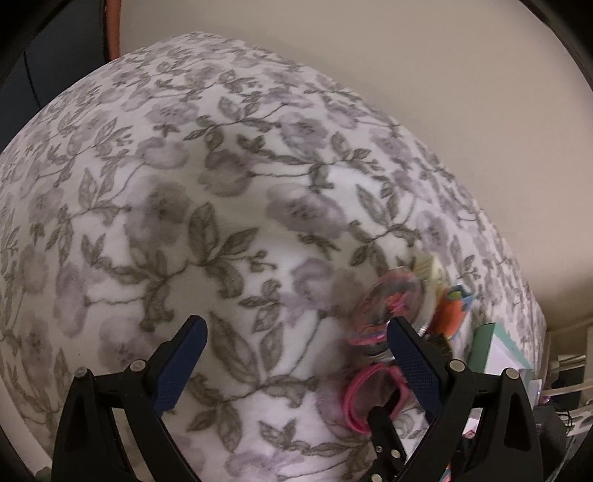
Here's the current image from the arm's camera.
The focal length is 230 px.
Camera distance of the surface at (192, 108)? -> 8.7 inches
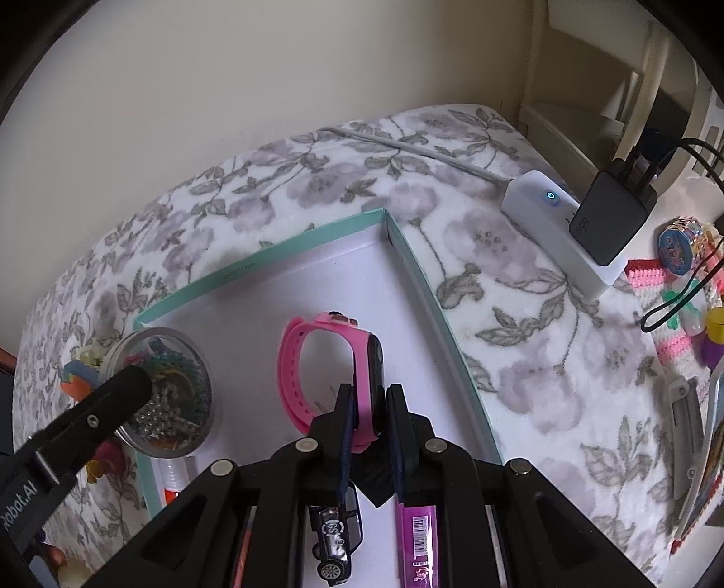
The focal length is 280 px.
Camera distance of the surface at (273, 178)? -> 10.3 inches
